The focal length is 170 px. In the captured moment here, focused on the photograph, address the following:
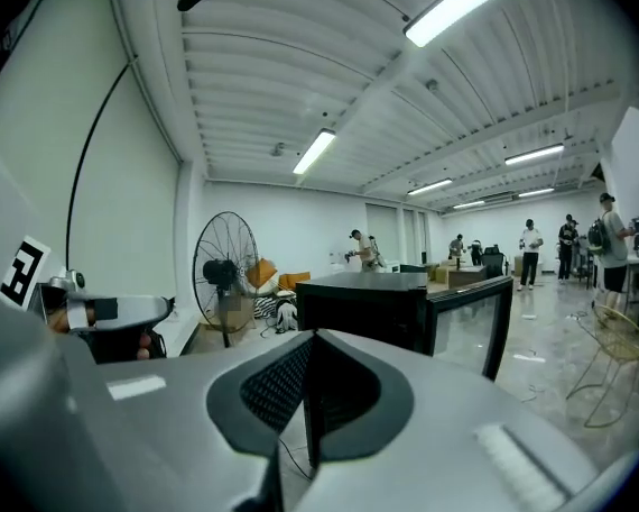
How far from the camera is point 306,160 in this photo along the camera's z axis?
264.5 centimetres

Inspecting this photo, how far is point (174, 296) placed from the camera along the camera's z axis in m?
2.177

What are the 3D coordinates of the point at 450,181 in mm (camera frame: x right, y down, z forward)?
(3240, -1804, 3388)

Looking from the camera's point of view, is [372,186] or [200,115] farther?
[372,186]

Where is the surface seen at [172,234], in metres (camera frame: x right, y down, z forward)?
(-2.353, -0.328, 2.177)

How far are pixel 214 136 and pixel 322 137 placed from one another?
1846 millimetres

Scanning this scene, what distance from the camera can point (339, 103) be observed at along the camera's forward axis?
183.6 cm

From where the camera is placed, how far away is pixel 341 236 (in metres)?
4.879

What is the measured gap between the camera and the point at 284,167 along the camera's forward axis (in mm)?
3632

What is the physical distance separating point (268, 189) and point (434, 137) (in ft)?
12.622

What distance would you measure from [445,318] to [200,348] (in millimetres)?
2834

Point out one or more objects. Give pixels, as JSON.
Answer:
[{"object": "fridge", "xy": [366, 300]}]

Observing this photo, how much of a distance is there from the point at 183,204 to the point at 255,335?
2.475 meters

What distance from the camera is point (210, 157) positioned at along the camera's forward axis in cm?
276.7

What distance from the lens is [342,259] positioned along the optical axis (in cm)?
486.7

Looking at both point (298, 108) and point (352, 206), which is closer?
point (298, 108)

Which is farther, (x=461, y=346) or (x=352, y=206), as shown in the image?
(x=352, y=206)

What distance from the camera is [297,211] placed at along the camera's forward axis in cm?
434.1
